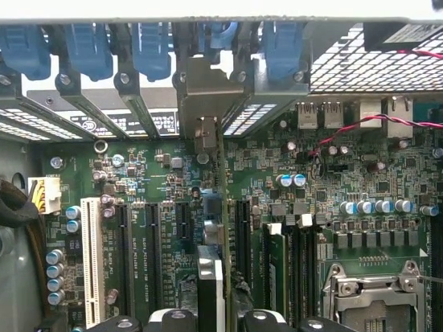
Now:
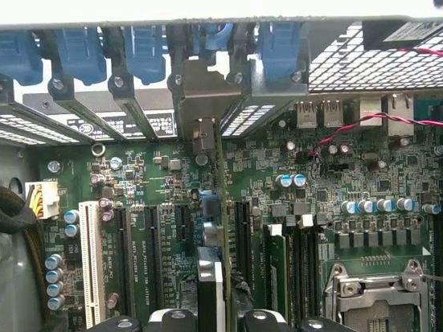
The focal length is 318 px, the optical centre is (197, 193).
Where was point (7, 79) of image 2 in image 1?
[16, 74]
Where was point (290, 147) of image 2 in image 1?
[291, 147]
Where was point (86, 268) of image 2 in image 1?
[87, 264]
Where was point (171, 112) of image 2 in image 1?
[174, 110]
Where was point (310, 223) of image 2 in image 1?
[309, 223]
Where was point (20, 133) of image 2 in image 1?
[25, 128]
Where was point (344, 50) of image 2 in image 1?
[345, 51]
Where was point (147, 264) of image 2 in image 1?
[147, 260]
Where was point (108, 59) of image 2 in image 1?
[115, 56]
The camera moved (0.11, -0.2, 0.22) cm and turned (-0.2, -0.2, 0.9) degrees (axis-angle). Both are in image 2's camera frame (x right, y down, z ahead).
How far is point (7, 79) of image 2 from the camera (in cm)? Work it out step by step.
In image 1: (16, 74)
Lens distortion: small
Without the rotation = (16, 74) rotated by (0.2, 0.2, -0.9) degrees = (15, 76)
Disparity in x = 15 − 7 = 8 px, too small to triangulate
Depth by eye ≈ 10.5 cm
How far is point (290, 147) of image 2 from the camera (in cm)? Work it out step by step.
In image 1: (291, 147)
Lens distortion: small
Without the rotation = (291, 147) rotated by (0.2, 0.2, -0.9) degrees = (292, 144)
Disparity in y = 144 − 147 = -3 px, too small to triangulate
Depth by eye ≈ 21.3 cm
